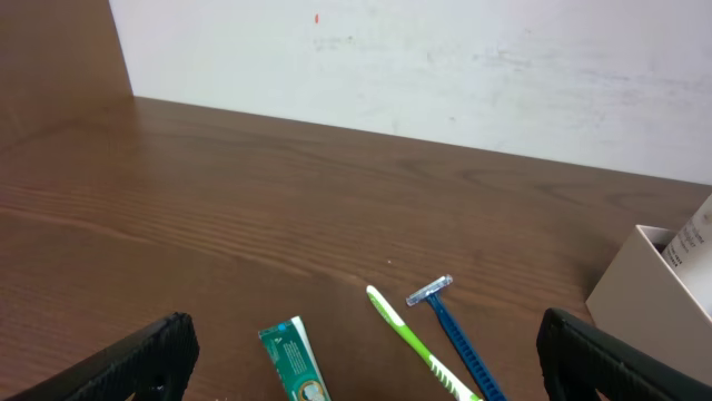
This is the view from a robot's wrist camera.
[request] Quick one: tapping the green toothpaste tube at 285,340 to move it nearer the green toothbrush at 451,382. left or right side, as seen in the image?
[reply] left
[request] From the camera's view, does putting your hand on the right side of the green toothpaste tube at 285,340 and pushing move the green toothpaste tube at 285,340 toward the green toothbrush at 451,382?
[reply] no
